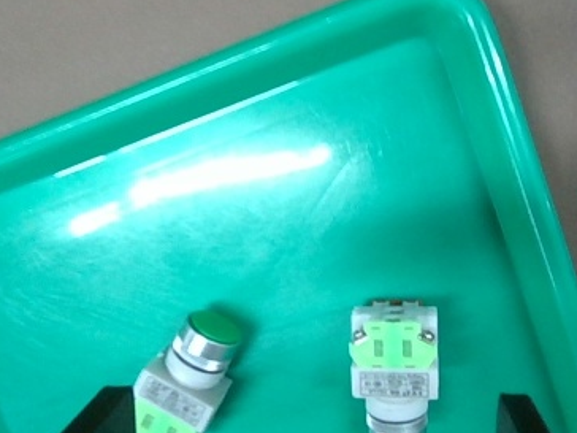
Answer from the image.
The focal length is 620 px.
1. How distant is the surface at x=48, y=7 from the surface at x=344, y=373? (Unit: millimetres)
220 millimetres
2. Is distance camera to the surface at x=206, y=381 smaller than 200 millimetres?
No
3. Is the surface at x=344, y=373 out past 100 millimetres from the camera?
Yes
